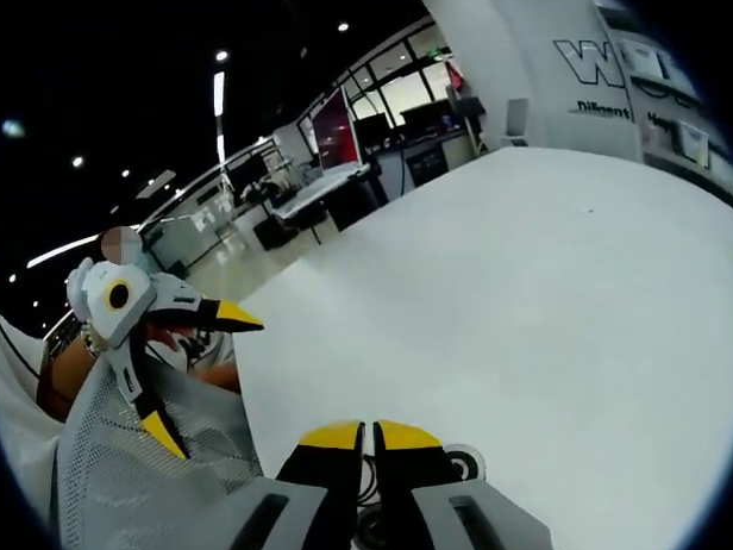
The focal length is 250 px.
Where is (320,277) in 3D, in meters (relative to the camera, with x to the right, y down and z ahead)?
(-0.082, 0.005, 0.449)

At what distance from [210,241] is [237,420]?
525.2cm

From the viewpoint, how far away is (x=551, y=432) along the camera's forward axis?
116 mm

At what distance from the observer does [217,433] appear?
200 millimetres

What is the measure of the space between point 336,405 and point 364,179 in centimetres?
60.4

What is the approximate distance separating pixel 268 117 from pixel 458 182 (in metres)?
4.869

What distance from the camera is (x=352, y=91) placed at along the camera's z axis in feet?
11.073

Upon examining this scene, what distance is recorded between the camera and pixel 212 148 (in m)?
3.722

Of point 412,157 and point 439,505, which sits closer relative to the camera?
point 439,505

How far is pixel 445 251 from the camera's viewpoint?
0.364 m

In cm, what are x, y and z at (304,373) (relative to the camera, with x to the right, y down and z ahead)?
(-7.2, 11.2, 26.7)

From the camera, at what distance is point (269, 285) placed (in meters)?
0.525

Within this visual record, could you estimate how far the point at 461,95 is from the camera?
1.785 metres

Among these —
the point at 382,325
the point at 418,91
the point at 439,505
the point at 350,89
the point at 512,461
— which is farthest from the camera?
the point at 350,89

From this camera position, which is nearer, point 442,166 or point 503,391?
point 503,391

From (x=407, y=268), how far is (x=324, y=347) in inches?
6.46

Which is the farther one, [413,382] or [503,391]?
[413,382]

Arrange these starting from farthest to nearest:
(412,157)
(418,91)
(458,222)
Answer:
(418,91)
(412,157)
(458,222)

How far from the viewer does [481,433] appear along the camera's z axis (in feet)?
0.471

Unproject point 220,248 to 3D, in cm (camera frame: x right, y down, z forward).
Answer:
(-288.8, -58.4, 439.9)

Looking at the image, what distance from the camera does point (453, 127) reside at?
6.645 feet

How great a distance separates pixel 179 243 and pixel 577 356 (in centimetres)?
569.9
